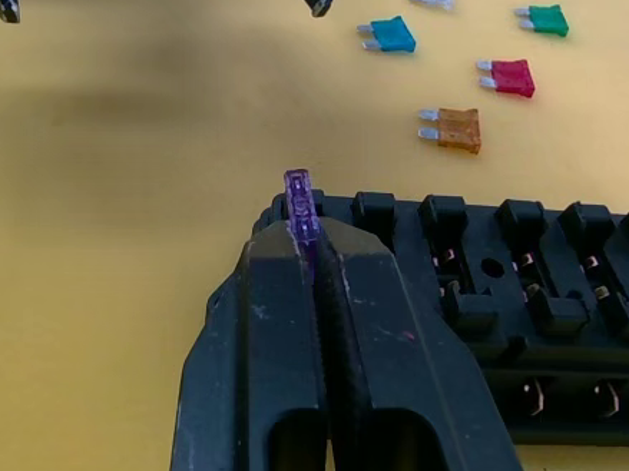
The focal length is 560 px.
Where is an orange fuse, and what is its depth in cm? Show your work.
Pixel: (449, 129)
Endpoints: (419, 130), (479, 130)
Apparent size = 479 - 419 = 60 px
True size ≈ 1.8 cm
Depth = focal length · true size / apparent size = 560 · 1.8 / 60 = 16.8 cm
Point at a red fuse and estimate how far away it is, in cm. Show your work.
Pixel: (507, 76)
Endpoints: (479, 80), (532, 78)
Apparent size = √((532 - 479)² + (80 - 78)²) = 53 px
True size ≈ 1.8 cm
Depth = focal length · true size / apparent size = 560 · 1.8 / 53 = 19.0 cm
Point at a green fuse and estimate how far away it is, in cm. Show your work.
Pixel: (543, 19)
Endpoints: (519, 21), (566, 21)
Apparent size = 566 - 519 = 47 px
True size ≈ 1.8 cm
Depth = focal length · true size / apparent size = 560 · 1.8 / 47 = 21.4 cm
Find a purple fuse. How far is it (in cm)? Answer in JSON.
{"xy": [300, 205], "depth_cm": 10.8}
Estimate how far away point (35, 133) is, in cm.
15.6
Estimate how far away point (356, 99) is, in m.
0.176
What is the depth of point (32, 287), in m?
0.125
